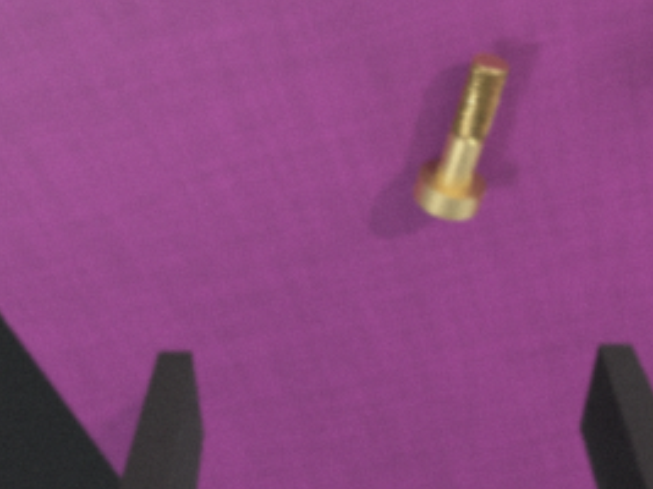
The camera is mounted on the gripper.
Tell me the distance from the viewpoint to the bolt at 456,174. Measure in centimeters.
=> 24.9 centimeters
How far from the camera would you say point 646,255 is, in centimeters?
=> 28.5 centimeters
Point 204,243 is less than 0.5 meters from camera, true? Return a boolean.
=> True
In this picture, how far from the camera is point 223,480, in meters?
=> 0.349 meters
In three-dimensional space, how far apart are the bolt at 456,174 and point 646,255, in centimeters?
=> 7.7 centimeters
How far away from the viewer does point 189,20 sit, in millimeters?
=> 237 millimeters
